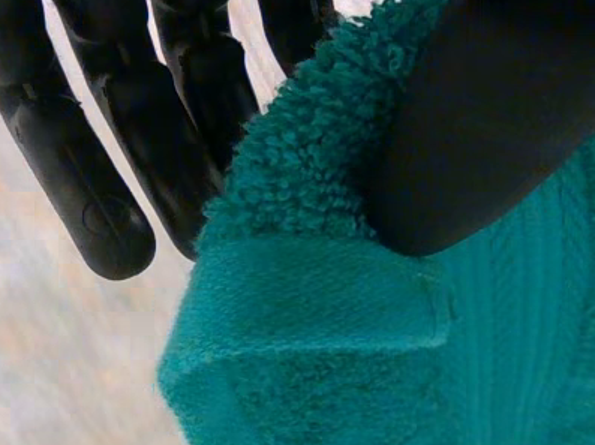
Q: Is distance camera to the surface at (81, 427) smaller than 30 centimetres?
A: nope
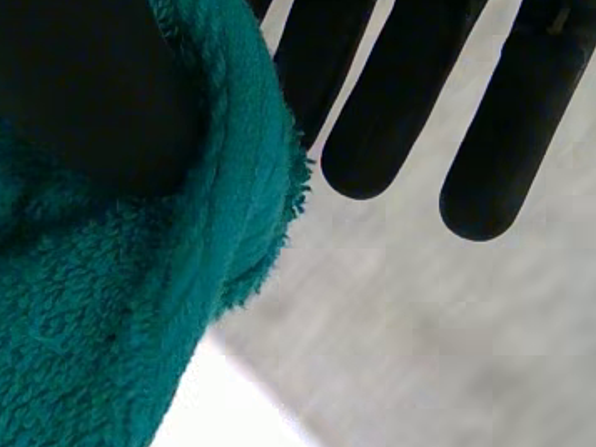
Q: Is distance camera to the surface at (349, 336) smaller than 43 centimetres?
A: nope
